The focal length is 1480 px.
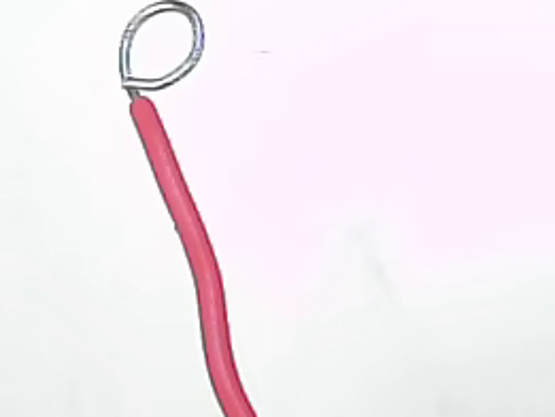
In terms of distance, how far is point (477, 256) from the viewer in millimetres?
260

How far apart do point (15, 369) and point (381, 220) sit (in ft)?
0.24

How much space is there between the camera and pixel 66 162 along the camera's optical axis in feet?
0.93

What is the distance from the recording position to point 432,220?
0.26m

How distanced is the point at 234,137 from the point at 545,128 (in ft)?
0.19

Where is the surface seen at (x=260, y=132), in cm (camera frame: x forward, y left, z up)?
(27.9, 0.3, 1.4)

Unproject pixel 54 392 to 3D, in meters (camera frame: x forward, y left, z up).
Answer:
(0.263, 0.041, -0.033)

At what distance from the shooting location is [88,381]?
0.26m

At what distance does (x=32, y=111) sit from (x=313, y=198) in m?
0.06

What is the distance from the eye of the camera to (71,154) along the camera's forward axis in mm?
284

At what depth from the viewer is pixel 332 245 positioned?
266 mm

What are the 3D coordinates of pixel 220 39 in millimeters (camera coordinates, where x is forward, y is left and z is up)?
(290, 12, 33)

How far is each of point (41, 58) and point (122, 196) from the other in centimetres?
3.9

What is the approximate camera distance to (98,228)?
276 mm

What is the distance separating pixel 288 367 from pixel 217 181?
40 millimetres

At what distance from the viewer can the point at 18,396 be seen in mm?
264

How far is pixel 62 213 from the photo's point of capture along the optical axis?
0.28 m
